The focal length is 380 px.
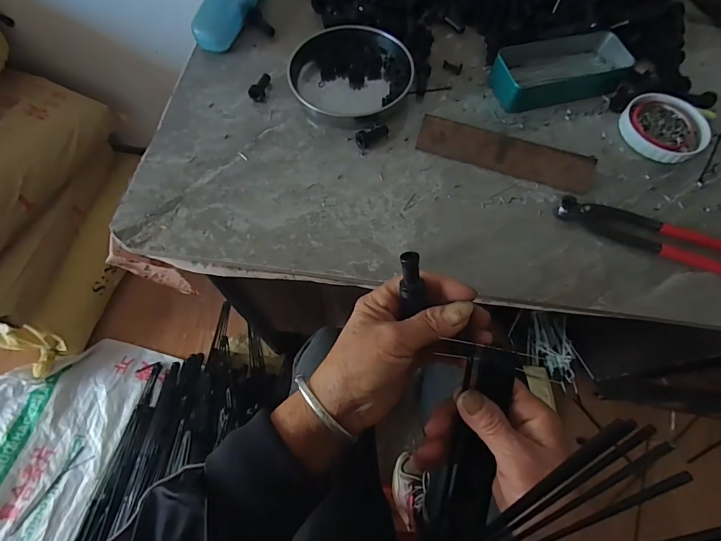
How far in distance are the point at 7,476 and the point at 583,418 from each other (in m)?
1.549

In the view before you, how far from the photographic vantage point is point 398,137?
428 millimetres

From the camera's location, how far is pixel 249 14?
489 mm

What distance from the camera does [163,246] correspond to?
1.204 ft

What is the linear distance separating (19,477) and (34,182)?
76.0 centimetres

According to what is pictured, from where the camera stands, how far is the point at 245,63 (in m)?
0.476

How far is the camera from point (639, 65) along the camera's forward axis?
1.575 ft

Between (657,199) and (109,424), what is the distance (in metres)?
1.277

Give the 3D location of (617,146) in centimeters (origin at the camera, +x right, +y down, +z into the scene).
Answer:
(29.4, -14.2, 43.3)

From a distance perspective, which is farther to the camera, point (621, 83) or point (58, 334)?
point (58, 334)

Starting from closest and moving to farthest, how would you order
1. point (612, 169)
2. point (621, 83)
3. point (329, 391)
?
point (329, 391) < point (612, 169) < point (621, 83)

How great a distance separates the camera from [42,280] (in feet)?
3.097

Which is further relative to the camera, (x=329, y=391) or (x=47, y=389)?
(x=47, y=389)

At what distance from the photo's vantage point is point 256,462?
23.2cm

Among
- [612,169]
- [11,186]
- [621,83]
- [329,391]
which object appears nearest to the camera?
[329,391]

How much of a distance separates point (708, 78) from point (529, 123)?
250 mm

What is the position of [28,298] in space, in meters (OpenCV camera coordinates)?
(-0.805, 0.066, 0.922)

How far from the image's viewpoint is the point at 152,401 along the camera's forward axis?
3.446 feet

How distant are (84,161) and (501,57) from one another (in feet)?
3.556

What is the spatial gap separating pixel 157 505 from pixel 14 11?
126.4 cm

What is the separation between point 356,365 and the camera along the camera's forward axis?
0.802ft

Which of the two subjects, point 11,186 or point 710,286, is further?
point 11,186

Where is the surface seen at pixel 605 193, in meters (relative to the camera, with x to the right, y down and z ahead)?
(0.259, -0.082, 0.400)
